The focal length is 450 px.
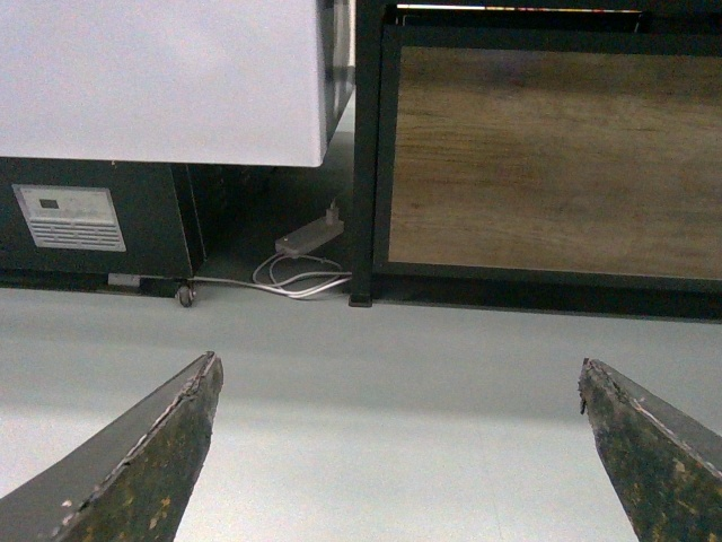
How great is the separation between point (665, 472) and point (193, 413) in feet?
0.27

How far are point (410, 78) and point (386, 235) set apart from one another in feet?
1.00

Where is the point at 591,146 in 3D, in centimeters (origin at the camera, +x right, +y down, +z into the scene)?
(41.9, -23.4, 80.8)

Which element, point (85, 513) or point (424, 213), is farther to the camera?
point (424, 213)

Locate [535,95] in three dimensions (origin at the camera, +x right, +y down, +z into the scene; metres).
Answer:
(0.302, -0.310, 0.770)

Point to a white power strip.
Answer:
(308, 235)

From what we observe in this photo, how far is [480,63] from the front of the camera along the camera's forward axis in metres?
0.75

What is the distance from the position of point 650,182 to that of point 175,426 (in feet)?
3.19

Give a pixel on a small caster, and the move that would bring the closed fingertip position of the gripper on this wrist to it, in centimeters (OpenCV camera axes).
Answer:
(184,297), offset (-40.1, 2.7, 89.9)

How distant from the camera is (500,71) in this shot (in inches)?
29.64

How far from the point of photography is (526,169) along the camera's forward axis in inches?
33.10

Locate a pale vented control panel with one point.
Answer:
[69,217]

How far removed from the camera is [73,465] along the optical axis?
6.5cm

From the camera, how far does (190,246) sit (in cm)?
99.9

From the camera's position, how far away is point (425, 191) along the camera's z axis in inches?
34.58

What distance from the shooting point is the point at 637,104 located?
76.2 centimetres

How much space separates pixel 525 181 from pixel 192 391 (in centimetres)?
86.7

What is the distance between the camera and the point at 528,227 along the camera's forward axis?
35.48 inches

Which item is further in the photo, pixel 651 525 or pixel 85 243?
pixel 85 243

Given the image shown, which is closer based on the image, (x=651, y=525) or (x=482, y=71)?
(x=651, y=525)
